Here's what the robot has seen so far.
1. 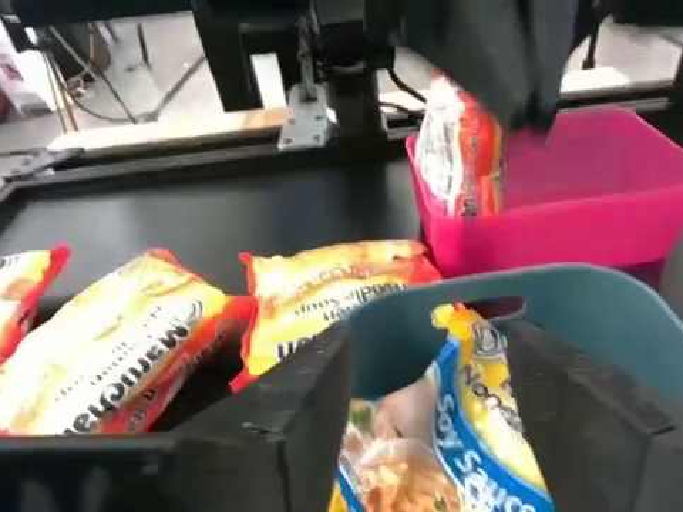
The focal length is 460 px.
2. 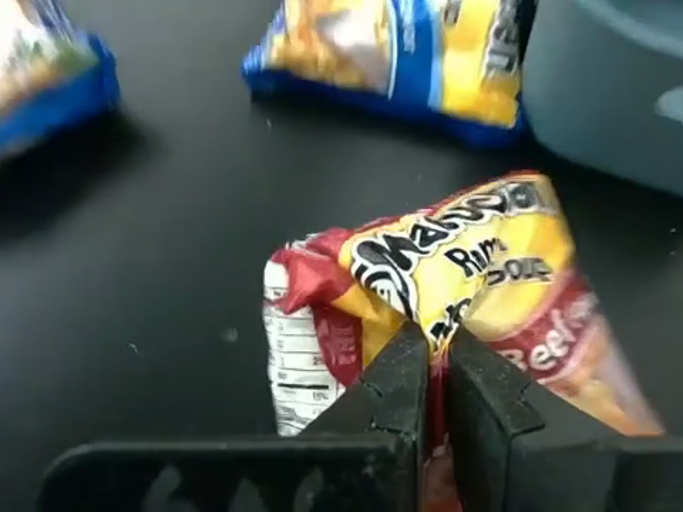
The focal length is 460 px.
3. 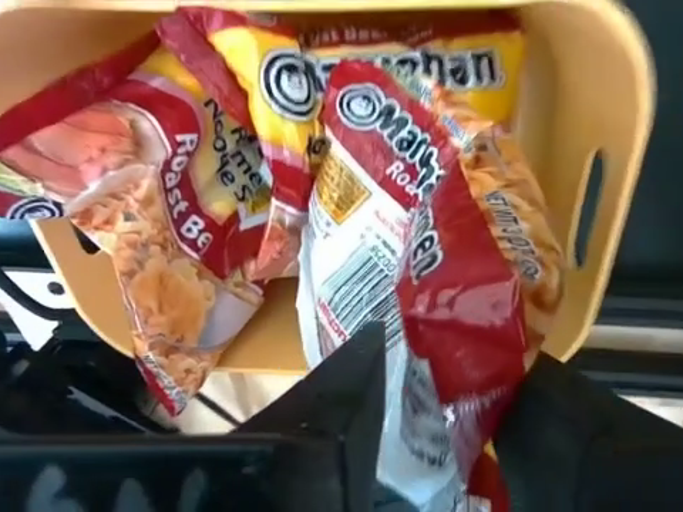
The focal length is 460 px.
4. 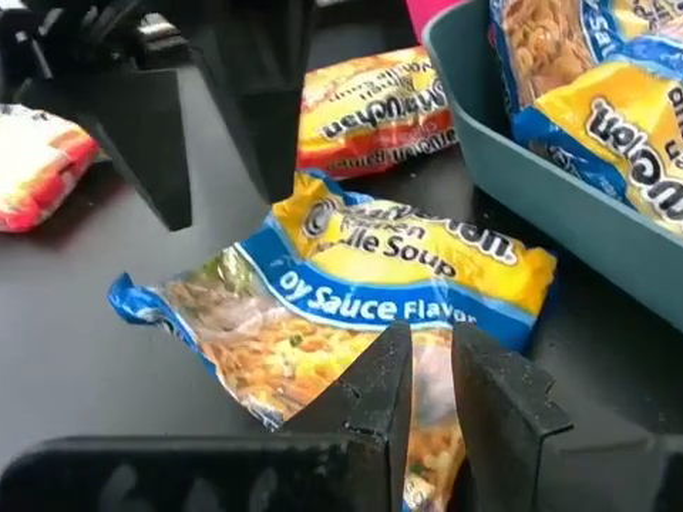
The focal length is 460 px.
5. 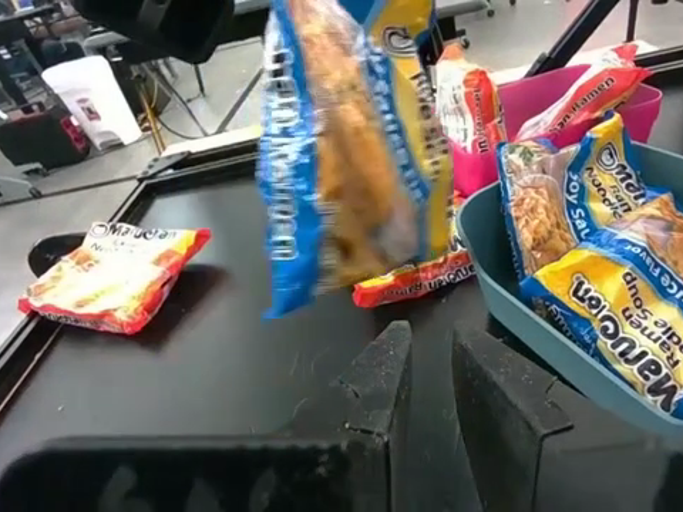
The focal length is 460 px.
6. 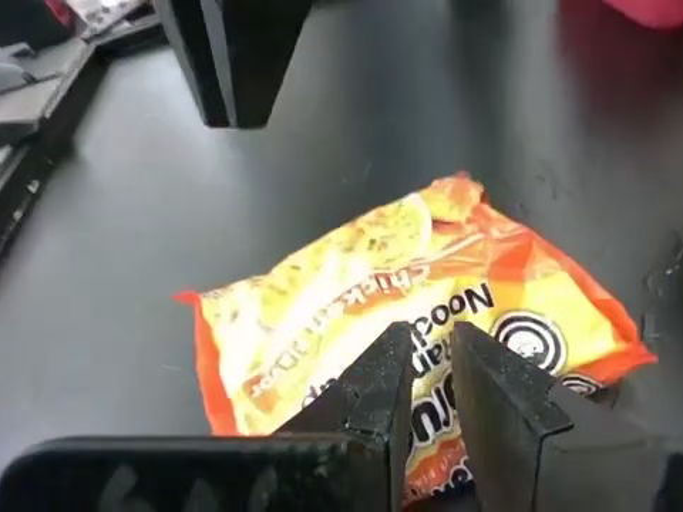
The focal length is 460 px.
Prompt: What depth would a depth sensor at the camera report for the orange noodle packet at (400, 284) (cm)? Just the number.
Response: 14.9

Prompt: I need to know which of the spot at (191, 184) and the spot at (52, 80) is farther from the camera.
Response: spot at (52, 80)

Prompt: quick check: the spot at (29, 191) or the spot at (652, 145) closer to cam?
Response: spot at (652, 145)

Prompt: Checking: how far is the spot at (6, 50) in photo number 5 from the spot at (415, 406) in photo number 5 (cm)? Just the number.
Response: 447.0

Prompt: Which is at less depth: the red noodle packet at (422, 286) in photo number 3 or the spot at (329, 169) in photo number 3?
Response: red noodle packet at (422, 286) in photo number 3

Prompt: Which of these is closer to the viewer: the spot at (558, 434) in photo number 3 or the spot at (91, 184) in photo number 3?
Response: spot at (558, 434) in photo number 3

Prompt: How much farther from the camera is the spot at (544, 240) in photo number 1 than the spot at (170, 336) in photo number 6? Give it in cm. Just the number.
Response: 5.5

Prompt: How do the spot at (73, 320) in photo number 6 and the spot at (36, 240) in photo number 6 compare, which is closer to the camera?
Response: spot at (73, 320) in photo number 6

